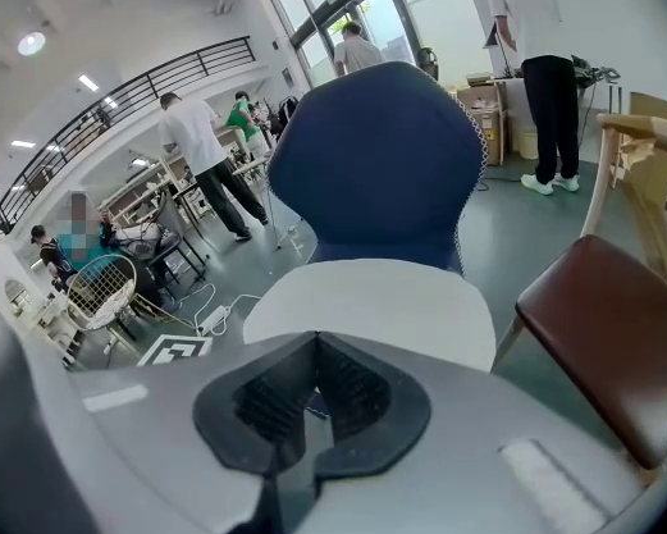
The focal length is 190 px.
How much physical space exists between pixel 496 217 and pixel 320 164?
1174 mm

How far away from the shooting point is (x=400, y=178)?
1.095 feet

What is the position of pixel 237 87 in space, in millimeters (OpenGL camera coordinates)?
(-2044, 3822, -2799)

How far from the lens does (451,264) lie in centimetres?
36.9

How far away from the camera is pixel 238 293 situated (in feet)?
3.855

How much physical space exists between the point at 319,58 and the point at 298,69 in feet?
1.660

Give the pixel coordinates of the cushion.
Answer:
(378, 307)

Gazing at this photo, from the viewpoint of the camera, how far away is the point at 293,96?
2.974 meters

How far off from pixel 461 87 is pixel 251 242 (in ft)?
8.140

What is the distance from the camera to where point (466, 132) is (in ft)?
0.752

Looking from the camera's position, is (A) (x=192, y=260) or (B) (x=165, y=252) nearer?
(B) (x=165, y=252)

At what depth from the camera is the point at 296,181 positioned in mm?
400

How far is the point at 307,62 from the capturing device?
2.511m

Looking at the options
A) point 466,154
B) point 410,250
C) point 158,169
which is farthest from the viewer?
point 158,169

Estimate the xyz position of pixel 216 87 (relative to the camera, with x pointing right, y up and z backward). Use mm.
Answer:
(-2372, 3622, -2527)

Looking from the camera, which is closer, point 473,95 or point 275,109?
point 473,95

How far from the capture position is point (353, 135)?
32.2 centimetres

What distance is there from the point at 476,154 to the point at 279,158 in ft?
1.261
